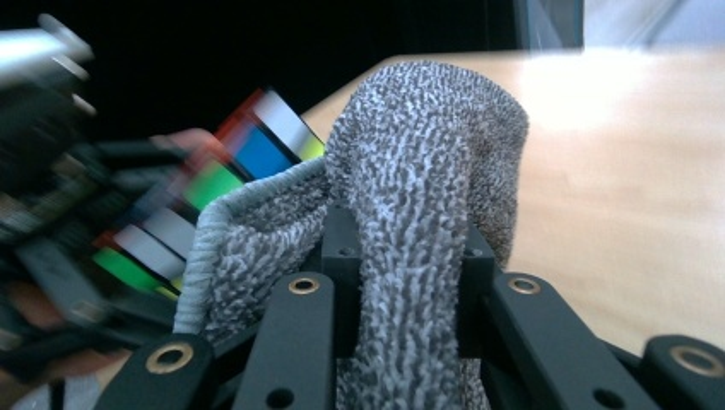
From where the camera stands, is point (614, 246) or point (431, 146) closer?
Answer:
point (431, 146)
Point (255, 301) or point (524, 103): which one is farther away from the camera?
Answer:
point (524, 103)
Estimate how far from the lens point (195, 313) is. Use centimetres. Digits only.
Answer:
8.4
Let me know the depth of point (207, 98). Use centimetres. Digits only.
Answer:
100.9
